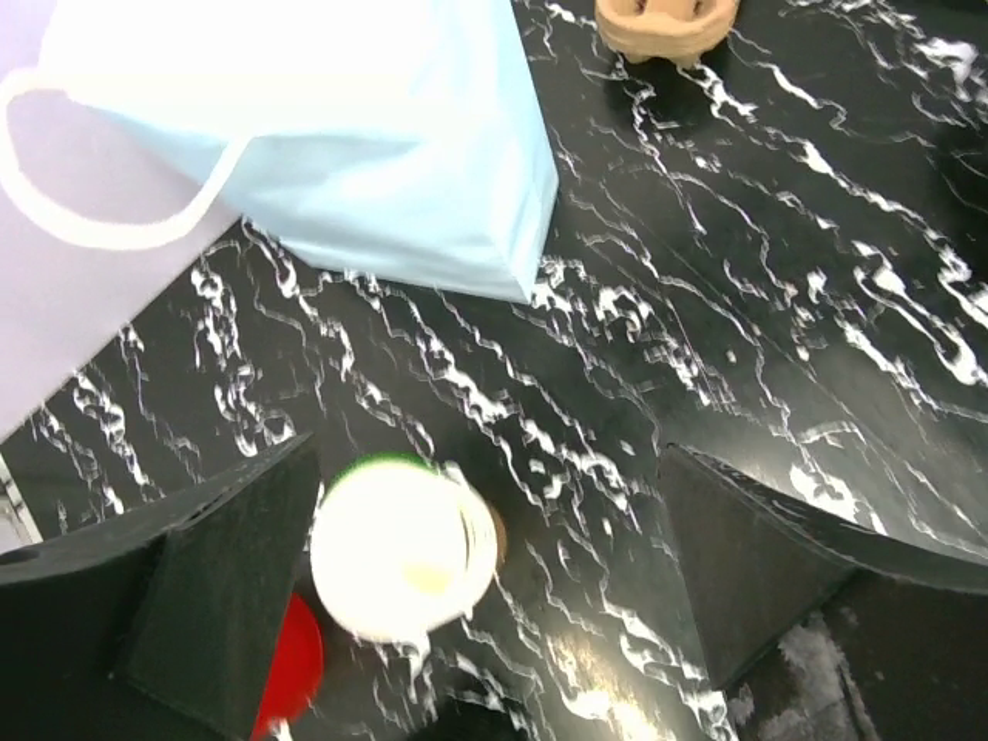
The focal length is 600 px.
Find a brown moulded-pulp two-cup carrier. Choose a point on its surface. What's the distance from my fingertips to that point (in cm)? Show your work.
Where the fingertips would meet: pixel (488, 454), depth: about 14.9 cm
Brown moulded-pulp two-cup carrier: pixel (642, 30), depth: about 44.6 cm
Forward = object depth - fingertip depth = 44.6 - 14.9 = 29.7 cm
Right of the fingertips: about 11.2 cm
Down from the fingertips: about -27.8 cm
Distance = sqrt(forward^2 + right^2 + down^2) = sqrt(29.7^2 + 11.2^2 + (-27.8)^2) = 42.2 cm
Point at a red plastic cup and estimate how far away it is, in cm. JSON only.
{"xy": [294, 680], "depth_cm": 43.2}
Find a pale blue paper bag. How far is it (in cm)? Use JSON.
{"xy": [372, 130], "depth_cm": 26.2}
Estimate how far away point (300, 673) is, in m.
0.438
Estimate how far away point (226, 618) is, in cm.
10.0
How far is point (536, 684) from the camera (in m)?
0.429
